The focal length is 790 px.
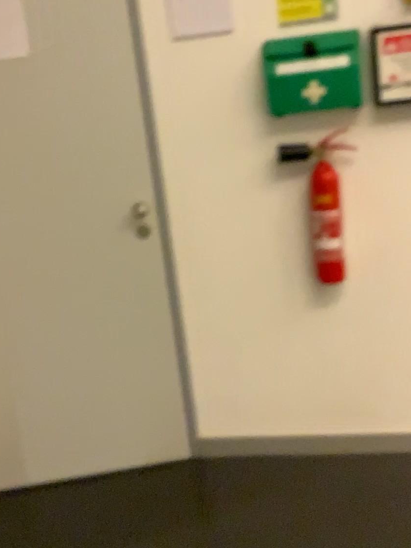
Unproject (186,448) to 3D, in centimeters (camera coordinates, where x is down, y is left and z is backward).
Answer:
(67, 7, -313)

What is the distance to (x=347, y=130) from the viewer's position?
2680 mm

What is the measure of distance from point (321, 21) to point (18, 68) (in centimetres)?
104

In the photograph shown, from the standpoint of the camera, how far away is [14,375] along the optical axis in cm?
297

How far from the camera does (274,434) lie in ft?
10.1

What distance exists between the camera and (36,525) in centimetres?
285

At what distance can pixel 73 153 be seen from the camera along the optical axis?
109 inches

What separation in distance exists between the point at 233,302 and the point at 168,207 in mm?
425

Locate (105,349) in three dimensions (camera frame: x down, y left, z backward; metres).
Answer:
(0.28, 0.37, -2.98)

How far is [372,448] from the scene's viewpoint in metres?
3.03

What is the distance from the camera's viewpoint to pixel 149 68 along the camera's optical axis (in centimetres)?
270

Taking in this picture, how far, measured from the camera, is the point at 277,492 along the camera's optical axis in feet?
9.38

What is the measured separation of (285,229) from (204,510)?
101cm

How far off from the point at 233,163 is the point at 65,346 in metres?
0.91

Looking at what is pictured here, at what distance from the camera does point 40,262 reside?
2857 millimetres

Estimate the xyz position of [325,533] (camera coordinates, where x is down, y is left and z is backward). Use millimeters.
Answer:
(823, -383, -2605)

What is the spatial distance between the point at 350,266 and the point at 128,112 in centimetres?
95
